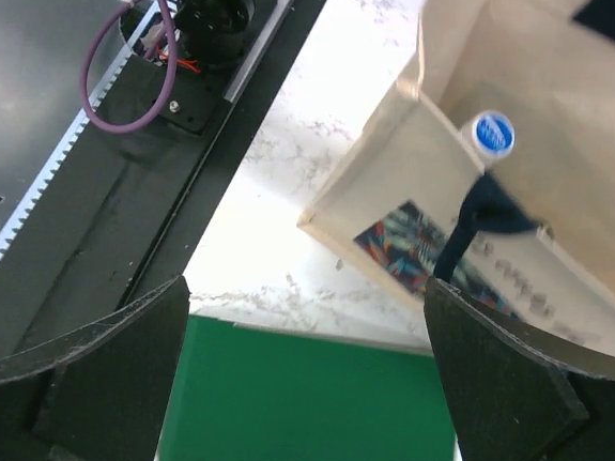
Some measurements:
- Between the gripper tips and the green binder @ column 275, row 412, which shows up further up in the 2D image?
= the gripper tips
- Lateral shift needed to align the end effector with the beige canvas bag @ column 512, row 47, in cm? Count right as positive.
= 13.7
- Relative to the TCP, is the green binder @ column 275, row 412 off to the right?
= no
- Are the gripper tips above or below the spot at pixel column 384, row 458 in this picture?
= above
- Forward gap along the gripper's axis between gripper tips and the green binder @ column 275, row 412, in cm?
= 3.2
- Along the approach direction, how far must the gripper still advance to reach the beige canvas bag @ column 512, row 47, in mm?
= 191
